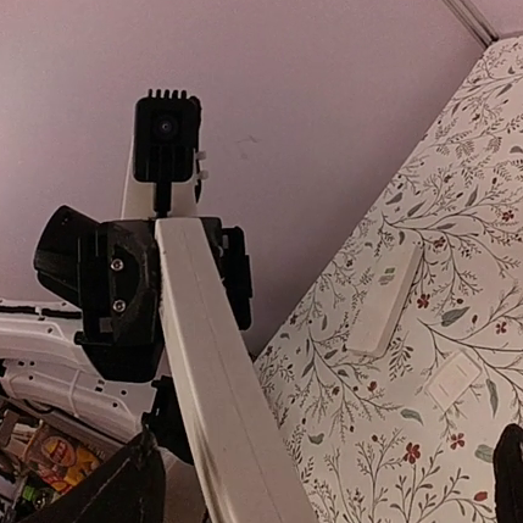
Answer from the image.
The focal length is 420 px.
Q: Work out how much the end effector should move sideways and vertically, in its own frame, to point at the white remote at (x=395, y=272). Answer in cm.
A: Right by 8 cm; down by 14 cm.
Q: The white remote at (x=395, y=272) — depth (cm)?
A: 47 cm.
